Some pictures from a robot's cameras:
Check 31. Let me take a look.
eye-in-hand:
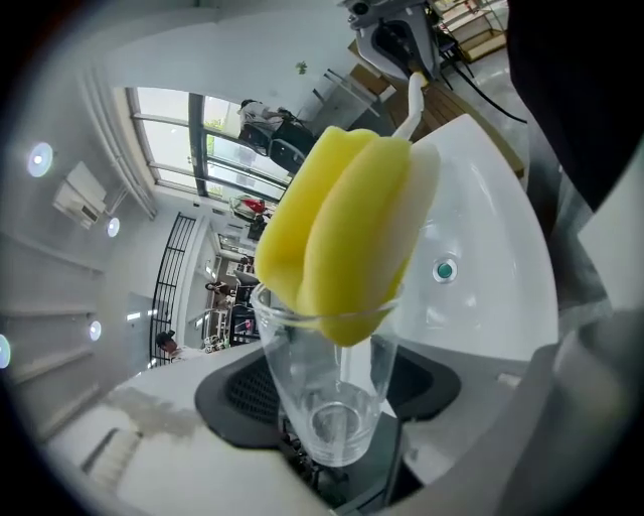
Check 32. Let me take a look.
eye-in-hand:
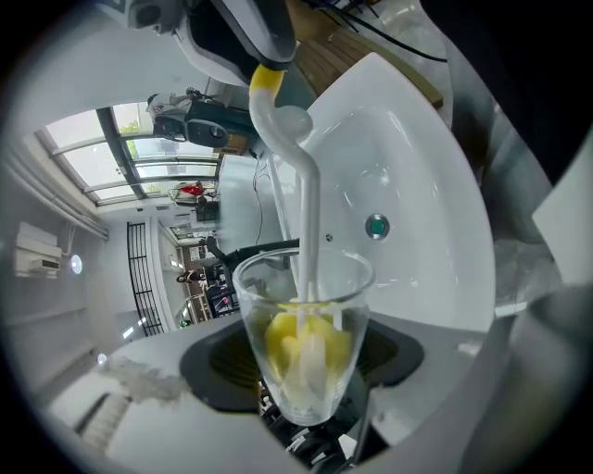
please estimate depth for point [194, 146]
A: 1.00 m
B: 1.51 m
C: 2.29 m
C

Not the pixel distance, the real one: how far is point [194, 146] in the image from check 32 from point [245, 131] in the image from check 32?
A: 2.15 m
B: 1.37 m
A

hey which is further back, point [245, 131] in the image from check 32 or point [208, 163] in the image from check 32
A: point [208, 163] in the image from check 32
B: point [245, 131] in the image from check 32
A

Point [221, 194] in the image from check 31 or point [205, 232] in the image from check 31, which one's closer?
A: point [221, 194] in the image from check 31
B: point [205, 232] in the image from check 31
A

